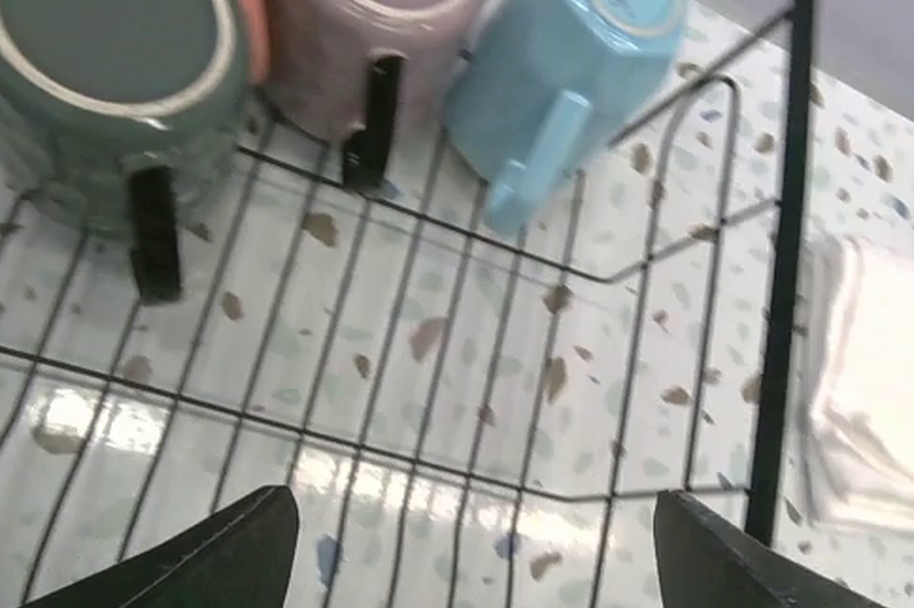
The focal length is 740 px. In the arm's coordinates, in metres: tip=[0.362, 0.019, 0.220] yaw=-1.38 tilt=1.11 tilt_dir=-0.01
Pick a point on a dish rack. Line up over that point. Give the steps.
Dish rack: pixel (467, 416)
Spot straight below the gripper: (317, 529)
Error right in the image ≈ 0.071 m
Error up in the image ≈ 0.058 m
Image right, in the arm's axes = (cos(yaw), sin(yaw)) = (cos(-1.38), sin(-1.38)) = (0.190, -0.982)
Image up, in the arm's axes = (-sin(yaw), cos(yaw)) = (0.982, 0.190)
Move = error right × image right + error up × image up = 0.071 × (0.190, -0.982) + 0.058 × (0.982, 0.190) = (0.070, -0.059) m
New position = tip + move = (0.362, 0.019) + (0.070, -0.059) = (0.432, -0.040) m
Distance to move = √(0.070² + (-0.059)²) = 0.092 m
Lined up before moving (within 0.02 m)? 0.092 ≥ 0.02, so no
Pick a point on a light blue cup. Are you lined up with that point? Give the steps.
Light blue cup: pixel (584, 34)
Spot straight below the gripper: (317, 529)
Error right in the image ≈ 0.069 m
Error up in the image ≈ 0.183 m
Image right, in the arm's axes = (cos(yaw), sin(yaw)) = (cos(-1.38), sin(-1.38)) = (0.190, -0.982)
Image up, in the arm's axes = (-sin(yaw), cos(yaw)) = (0.982, 0.190)
Move = error right × image right + error up × image up = 0.069 × (0.190, -0.982) + 0.183 × (0.982, 0.190) = (0.193, -0.033) m
New position = tip + move = (0.362, 0.019) + (0.193, -0.033) = (0.555, -0.014) m
Distance to move = √(0.193² + (-0.033)²) = 0.196 m
Lined up (within 0.02 m)? 0.196 ≥ 0.02, so no
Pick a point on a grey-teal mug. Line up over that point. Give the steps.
Grey-teal mug: pixel (101, 29)
Spot straight below the gripper: (317, 529)
Error right in the image ≈ -0.094 m
Error up in the image ≈ 0.148 m
Image right, in the arm's axes = (cos(yaw), sin(yaw)) = (cos(-1.38), sin(-1.38)) = (0.190, -0.982)
Image up, in the arm's axes = (-sin(yaw), cos(yaw)) = (0.982, 0.190)
Move = error right × image right + error up × image up = -0.094 × (0.190, -0.982) + 0.148 × (0.982, 0.190) = (0.127, 0.120) m
New position = tip + move = (0.362, 0.019) + (0.127, 0.120) = (0.489, 0.139) m
Distance to move = √(0.127² + 0.120²) = 0.175 m
Lined up before moving (within 0.02 m)? 0.175 ≥ 0.02, so no
